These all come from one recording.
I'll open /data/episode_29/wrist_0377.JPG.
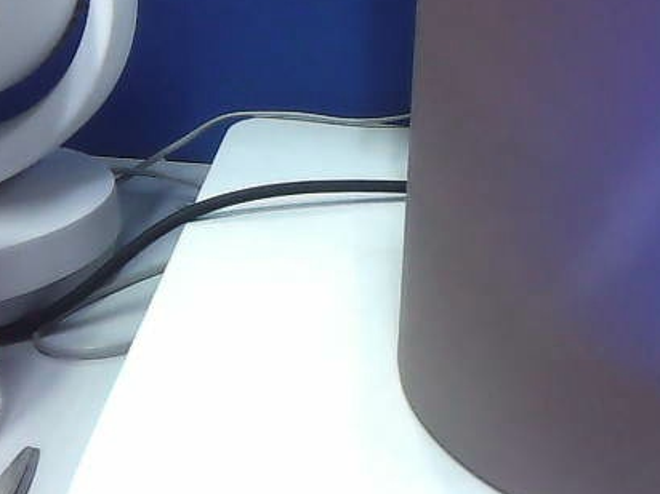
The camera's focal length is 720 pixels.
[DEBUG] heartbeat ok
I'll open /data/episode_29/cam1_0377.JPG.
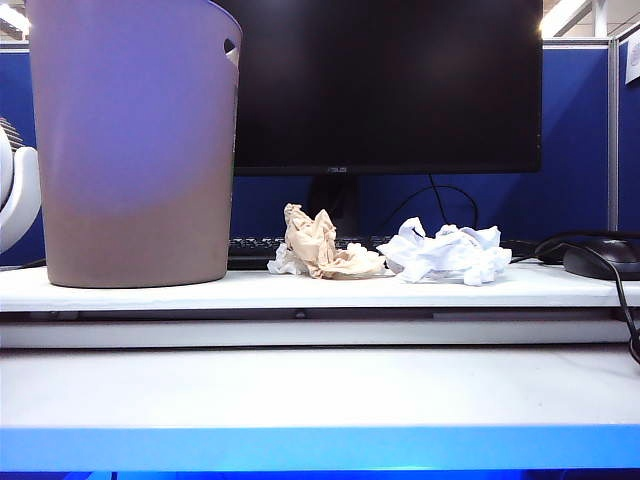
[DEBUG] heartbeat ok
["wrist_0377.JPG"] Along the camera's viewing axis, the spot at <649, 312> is 19.1 cm out.
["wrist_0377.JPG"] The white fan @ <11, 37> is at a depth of 35.6 cm.
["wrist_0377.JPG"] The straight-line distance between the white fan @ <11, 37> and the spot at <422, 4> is 22.9 cm.
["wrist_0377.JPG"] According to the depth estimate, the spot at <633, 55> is 16.4 cm from the camera.
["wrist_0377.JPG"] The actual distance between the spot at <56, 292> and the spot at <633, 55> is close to 35.0 cm.
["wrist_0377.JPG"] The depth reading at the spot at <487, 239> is 20.9 cm.
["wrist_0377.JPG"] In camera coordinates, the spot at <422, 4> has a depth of 21.5 cm.
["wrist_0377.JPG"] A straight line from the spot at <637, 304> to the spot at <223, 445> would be 14.7 cm long.
